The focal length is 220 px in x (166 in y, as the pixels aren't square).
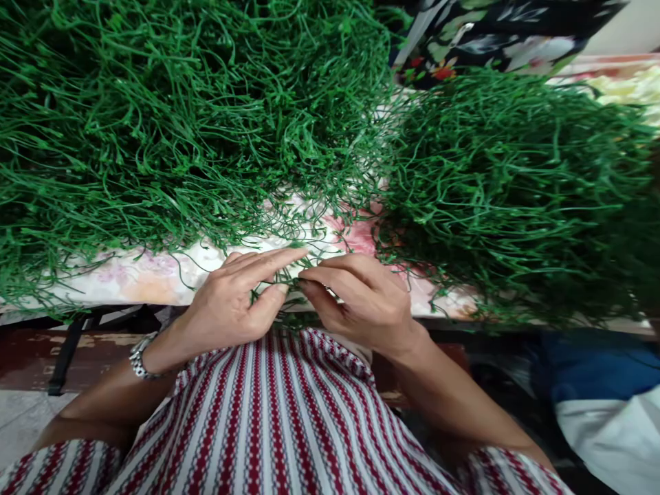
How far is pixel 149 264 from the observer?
0.240m

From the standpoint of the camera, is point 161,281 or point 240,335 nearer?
point 240,335

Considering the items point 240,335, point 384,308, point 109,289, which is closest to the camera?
point 240,335

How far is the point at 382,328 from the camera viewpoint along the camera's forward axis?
0.553 ft

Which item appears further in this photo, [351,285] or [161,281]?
[161,281]

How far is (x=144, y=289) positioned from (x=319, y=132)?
35.2 cm

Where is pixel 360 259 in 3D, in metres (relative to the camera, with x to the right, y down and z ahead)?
(0.020, 0.012, 0.175)

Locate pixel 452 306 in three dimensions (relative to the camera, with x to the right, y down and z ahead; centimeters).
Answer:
(13.8, 9.4, 32.3)

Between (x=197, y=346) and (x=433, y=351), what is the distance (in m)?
0.206

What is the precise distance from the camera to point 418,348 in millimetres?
215

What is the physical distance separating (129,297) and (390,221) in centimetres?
38.0

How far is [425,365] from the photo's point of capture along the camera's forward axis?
0.723ft

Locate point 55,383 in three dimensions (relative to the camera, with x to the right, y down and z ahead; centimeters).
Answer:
(-61.6, 42.3, 34.3)

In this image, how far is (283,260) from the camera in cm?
16.5

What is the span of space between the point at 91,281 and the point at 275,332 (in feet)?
0.936

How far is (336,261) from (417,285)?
181mm

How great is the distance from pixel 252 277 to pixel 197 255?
0.542ft

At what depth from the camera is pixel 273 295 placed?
6.54 inches

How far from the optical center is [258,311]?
0.496 feet

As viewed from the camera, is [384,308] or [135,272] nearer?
[384,308]

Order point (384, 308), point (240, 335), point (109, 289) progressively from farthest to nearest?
point (109, 289)
point (384, 308)
point (240, 335)

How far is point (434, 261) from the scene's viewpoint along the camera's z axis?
31.9cm

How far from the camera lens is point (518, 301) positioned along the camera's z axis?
35.0cm
